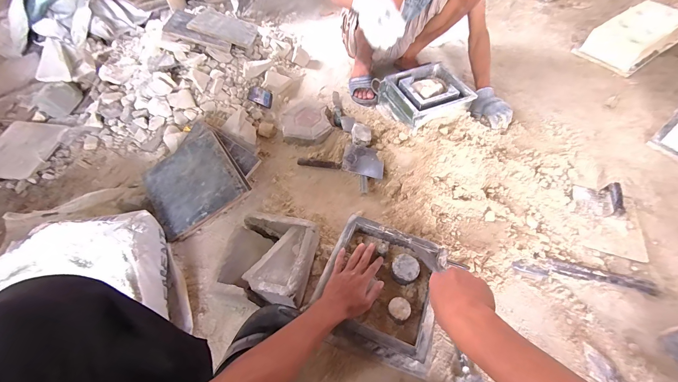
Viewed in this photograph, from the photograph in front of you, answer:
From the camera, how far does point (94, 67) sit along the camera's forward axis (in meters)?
1.171

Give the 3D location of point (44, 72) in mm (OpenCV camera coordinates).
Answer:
(-1143, -461, 1107)

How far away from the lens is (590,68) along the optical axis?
1.188 m

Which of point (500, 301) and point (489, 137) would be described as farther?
point (489, 137)

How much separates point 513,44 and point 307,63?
95.5cm

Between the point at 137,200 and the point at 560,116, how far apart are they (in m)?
1.424

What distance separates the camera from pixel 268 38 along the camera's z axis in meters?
1.253

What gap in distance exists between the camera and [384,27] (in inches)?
28.70

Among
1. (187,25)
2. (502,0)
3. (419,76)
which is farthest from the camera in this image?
(502,0)

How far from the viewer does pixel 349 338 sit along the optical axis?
634 mm

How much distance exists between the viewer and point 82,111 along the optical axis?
110.7 centimetres

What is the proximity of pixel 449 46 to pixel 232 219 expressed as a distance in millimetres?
1210

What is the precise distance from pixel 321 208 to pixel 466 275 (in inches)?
20.97

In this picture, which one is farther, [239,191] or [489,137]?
[489,137]

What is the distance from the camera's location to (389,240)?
68.6cm

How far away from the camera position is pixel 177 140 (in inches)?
37.80

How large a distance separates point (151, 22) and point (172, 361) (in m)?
1.816

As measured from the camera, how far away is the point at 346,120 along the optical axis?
1.034 m

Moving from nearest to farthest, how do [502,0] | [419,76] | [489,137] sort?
[489,137] < [419,76] < [502,0]

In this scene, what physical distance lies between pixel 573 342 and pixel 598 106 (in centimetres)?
88.4

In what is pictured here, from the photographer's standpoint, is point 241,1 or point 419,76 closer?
point 419,76

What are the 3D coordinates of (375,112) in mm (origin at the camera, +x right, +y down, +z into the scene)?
(139, -299, 1081)

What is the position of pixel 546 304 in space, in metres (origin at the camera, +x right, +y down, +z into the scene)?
(0.500, 0.274, 0.689)
